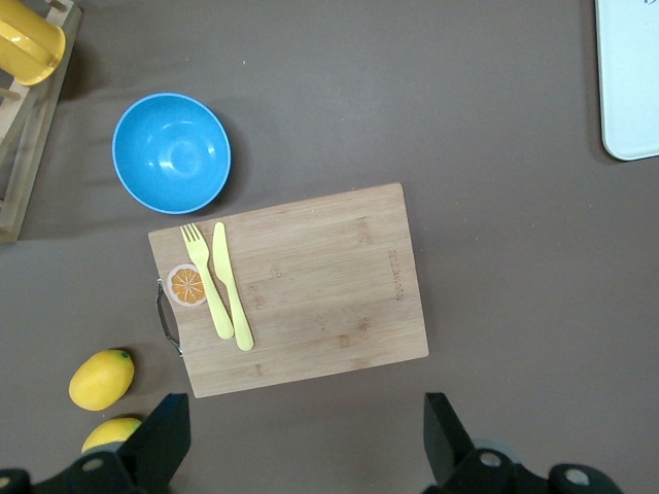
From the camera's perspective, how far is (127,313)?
53.8 centimetres

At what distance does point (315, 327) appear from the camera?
0.532 metres

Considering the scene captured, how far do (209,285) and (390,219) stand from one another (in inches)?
9.74

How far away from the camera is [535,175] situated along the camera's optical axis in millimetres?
511

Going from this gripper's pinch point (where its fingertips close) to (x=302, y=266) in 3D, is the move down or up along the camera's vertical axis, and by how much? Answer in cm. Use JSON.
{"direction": "up", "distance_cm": 4.3}

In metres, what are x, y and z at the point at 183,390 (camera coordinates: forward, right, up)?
(0.559, -0.210, -0.196)

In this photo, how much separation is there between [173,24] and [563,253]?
57.3 cm

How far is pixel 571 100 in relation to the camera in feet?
1.623

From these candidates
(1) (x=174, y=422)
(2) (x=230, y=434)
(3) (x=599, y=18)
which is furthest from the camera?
(2) (x=230, y=434)

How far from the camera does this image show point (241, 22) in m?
0.475

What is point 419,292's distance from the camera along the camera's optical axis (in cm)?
53.6

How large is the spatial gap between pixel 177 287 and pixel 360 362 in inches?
10.35

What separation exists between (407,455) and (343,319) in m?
0.234

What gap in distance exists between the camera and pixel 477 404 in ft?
1.859

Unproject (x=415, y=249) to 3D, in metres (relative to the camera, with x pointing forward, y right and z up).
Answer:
(0.526, 0.109, 0.002)

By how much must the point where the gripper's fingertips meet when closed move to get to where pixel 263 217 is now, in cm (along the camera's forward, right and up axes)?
(34.1, -7.8, 10.5)

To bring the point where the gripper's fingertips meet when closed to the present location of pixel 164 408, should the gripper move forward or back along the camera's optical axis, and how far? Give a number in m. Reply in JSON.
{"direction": "back", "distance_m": 0.028}

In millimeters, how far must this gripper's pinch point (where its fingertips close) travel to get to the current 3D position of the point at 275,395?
427

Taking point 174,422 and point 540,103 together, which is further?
point 540,103

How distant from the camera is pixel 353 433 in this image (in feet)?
1.880

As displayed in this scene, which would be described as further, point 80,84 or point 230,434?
point 230,434

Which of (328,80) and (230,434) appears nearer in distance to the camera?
(328,80)

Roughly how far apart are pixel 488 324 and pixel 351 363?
0.640ft

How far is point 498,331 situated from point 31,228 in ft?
2.098

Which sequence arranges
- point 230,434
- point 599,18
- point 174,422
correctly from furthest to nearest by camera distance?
point 230,434 → point 599,18 → point 174,422

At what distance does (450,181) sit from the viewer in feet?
1.678

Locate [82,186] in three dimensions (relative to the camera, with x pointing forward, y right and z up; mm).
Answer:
(508, -321, 83)
